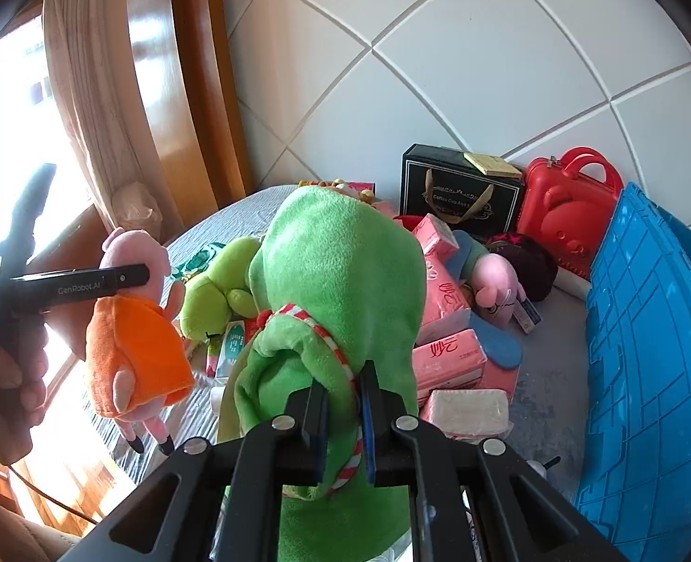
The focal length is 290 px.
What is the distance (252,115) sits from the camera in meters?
0.732

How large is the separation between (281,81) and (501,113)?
568 millimetres

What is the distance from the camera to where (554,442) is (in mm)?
298

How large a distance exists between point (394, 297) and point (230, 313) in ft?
1.213

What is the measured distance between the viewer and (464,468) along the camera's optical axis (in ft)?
0.195

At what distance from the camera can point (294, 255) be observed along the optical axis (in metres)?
0.129

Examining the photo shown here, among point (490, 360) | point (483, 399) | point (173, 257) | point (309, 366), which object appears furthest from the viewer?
point (173, 257)

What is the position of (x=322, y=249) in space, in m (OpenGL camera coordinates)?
(-0.010, 0.013, -0.121)

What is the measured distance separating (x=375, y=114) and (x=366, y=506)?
754 millimetres

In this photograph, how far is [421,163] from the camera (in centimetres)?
55.8

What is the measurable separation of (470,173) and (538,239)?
196 mm

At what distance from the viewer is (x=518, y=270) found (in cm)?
44.6

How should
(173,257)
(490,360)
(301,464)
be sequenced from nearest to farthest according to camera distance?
(301,464), (490,360), (173,257)

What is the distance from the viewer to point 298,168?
82.1cm

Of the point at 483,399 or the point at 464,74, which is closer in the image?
the point at 483,399

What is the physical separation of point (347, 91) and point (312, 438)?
2.462 feet

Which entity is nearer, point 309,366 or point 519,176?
point 309,366

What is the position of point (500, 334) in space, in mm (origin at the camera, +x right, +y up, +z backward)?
(227, -75, -367)

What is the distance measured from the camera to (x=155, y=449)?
0.983 feet

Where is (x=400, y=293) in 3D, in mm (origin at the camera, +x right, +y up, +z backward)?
(26, -6, -132)

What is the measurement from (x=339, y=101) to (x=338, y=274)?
0.693 metres

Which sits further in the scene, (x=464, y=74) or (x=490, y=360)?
(x=464, y=74)

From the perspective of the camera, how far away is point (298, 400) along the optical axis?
93 mm
